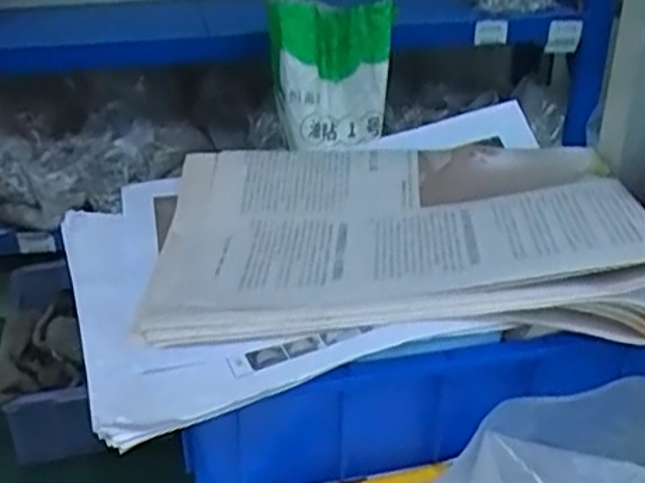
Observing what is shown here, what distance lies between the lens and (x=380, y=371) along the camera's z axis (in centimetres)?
41.2

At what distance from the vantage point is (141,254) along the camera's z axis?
483 millimetres

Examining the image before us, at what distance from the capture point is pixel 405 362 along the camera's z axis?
0.414 metres

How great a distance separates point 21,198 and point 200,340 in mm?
1920

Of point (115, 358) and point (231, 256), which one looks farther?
point (231, 256)

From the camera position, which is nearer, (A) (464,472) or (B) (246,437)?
(A) (464,472)

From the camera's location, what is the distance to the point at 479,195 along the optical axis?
0.509m

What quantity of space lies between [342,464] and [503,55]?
167.4cm

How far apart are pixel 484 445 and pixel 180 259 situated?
0.220 metres

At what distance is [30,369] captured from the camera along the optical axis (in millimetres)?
459

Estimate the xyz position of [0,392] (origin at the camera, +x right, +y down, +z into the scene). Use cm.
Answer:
(-17.4, 8.2, 43.7)

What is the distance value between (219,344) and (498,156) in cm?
24.4

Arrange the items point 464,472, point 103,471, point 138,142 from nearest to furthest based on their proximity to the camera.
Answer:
point 464,472 → point 103,471 → point 138,142

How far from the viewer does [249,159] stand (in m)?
0.545

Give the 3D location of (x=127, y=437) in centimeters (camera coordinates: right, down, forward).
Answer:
(-8.8, 8.8, 36.5)

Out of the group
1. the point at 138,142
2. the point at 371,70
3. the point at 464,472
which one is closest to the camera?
the point at 464,472

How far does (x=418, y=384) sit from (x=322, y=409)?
5.3 centimetres

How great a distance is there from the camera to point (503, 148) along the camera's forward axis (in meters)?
0.562

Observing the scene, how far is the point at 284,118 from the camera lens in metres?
1.516

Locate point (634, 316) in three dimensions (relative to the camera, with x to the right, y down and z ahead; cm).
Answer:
(15.6, 3.7, 40.6)

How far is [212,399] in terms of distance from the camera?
0.376 metres

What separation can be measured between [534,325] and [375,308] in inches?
3.35

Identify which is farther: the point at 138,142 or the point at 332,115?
the point at 138,142
